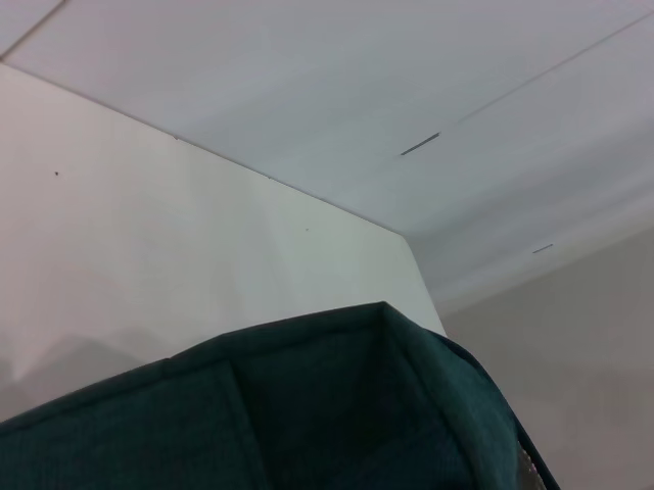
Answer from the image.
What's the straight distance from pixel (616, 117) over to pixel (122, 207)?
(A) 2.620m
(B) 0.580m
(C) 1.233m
B
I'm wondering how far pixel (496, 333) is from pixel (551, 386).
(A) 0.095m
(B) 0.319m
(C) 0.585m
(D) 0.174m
D
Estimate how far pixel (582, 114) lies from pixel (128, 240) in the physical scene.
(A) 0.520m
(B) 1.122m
A
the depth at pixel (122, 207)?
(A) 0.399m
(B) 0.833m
A
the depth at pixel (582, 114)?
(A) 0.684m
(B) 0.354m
A
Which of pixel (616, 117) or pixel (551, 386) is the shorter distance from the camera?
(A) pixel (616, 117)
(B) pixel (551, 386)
A
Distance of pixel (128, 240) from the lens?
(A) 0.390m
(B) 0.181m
A
